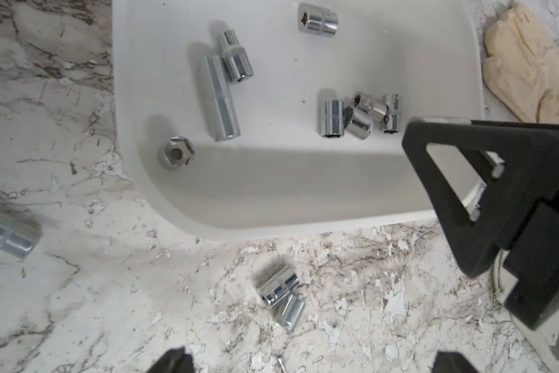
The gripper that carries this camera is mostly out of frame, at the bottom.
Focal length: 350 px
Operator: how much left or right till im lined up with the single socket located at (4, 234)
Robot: left by 14.1 centimetres
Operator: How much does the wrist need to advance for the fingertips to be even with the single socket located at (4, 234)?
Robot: about 6.8 centimetres
